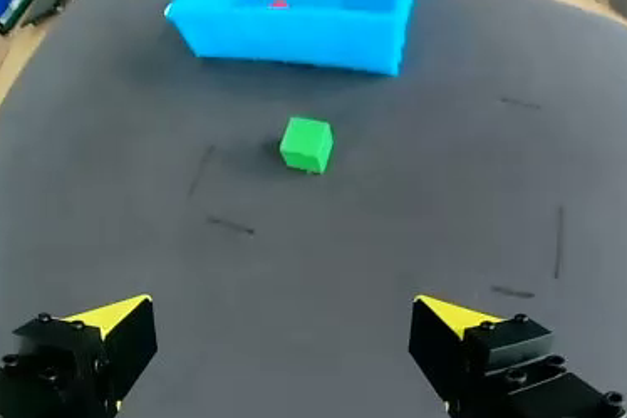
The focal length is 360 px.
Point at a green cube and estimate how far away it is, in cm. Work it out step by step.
Position in the image: (309, 141)
Edges: (300, 169), (313, 117)
Size in the image = √((313 - 300)² + (169 - 117)²) = 54 px
True size ≈ 4.1 cm
Depth = focal length × true size / size in the image = 360 × 4.1 / 54 = 27.3 cm
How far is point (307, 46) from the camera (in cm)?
29.9
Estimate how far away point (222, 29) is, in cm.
30.6
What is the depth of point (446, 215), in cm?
24.3
